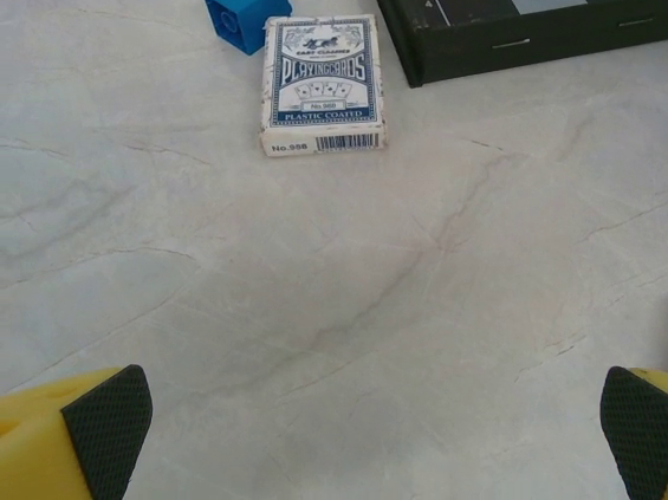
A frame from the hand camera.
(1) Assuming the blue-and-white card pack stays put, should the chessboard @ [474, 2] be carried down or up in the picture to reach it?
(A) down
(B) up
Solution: A
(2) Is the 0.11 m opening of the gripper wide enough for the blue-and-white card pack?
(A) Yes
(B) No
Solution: A
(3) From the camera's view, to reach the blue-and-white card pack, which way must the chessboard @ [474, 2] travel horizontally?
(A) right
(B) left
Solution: B
